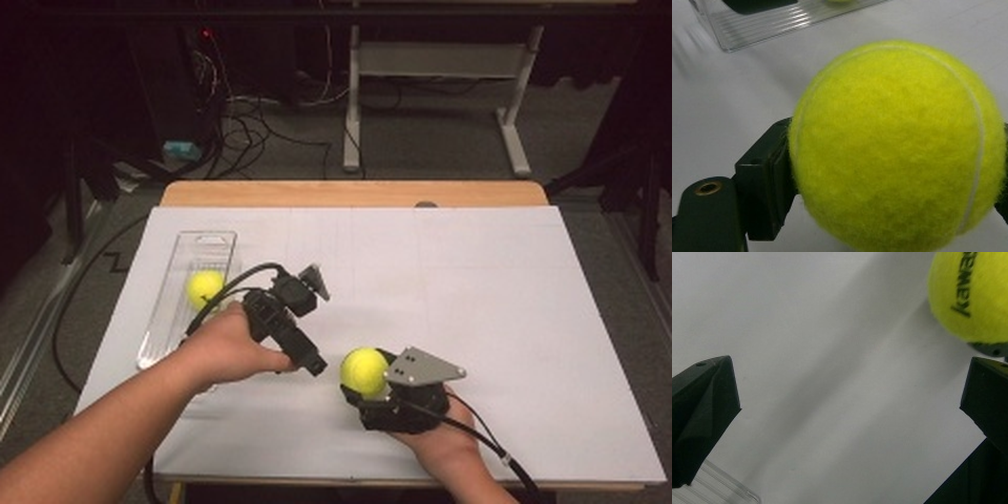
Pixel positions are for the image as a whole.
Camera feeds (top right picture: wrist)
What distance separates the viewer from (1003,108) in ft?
0.60

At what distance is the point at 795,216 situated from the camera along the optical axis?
0.14m

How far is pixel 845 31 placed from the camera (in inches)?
10.75

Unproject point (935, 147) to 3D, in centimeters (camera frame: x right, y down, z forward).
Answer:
(1.8, 0.4, 4.7)

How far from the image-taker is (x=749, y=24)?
0.29 meters

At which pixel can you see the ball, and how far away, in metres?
(899, 145), 0.048 metres

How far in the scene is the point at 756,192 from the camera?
68 millimetres

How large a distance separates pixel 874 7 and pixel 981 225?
269 millimetres

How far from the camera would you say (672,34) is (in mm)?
283

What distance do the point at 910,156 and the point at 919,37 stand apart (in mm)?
240

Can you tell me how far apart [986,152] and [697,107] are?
0.664 feet

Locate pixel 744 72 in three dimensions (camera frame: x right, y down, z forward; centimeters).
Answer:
(-8.0, -4.5, 23.0)

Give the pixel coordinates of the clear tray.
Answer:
[762, 22]

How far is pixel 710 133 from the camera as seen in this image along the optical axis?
0.18m

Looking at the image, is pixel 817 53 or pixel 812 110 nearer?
pixel 812 110

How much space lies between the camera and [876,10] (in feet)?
1.01

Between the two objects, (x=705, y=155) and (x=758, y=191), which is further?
(x=705, y=155)

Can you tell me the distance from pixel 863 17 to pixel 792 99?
15.3 cm

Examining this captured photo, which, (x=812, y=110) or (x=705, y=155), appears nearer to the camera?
(x=812, y=110)
